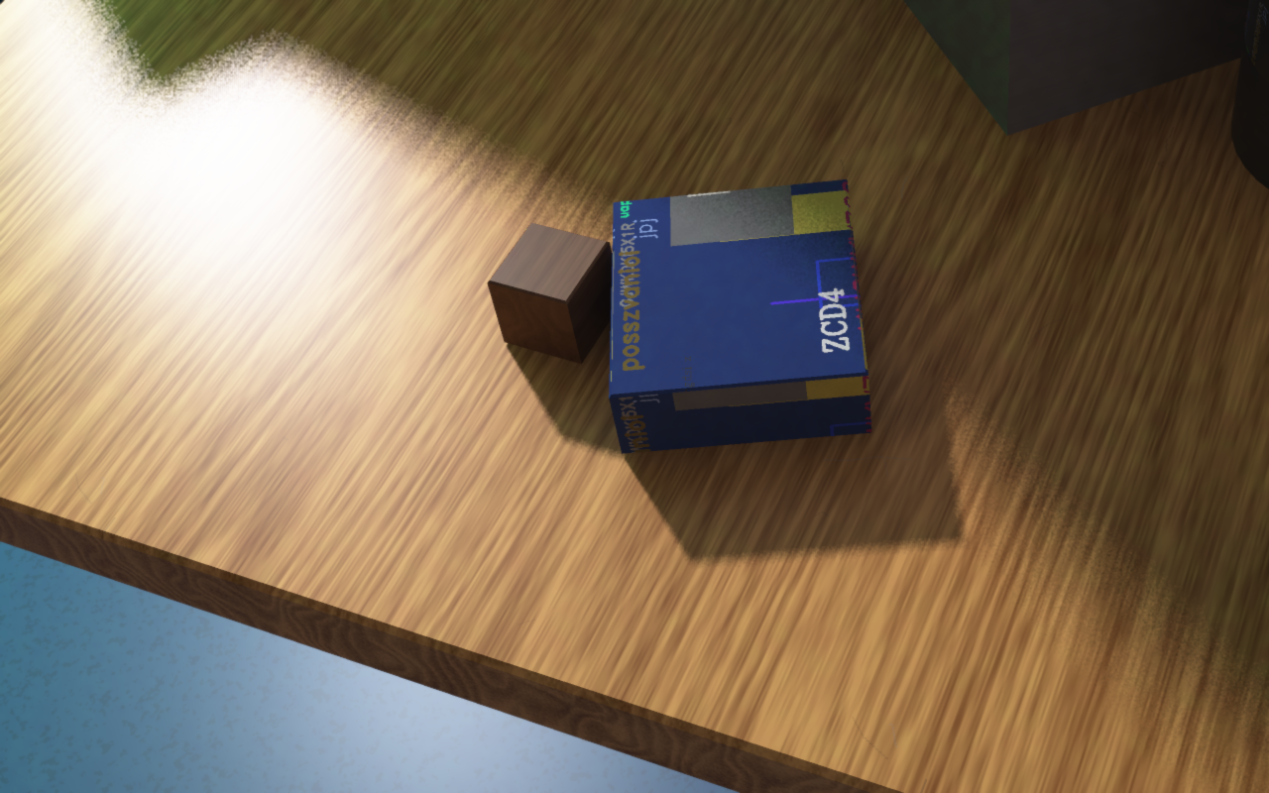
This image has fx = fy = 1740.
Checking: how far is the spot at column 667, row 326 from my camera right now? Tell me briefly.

Close to 53.9 cm.

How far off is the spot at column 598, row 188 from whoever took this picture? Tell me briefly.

Somewhere near 62.8 cm.

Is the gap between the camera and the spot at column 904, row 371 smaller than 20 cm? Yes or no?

no

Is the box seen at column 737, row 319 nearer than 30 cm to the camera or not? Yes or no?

no

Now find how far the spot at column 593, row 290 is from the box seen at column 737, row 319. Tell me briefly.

Estimated: 5.4 cm.

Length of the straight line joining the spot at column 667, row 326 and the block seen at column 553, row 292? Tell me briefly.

roughly 4.0 cm

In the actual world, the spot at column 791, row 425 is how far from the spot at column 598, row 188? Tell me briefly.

Around 14.1 cm, point to point.

